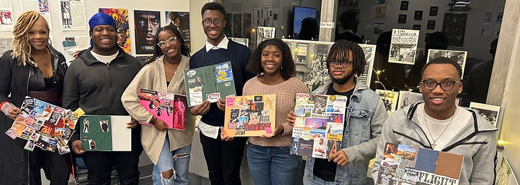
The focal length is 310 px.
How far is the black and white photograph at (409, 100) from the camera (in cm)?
238.9
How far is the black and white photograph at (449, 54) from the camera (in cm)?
224.8
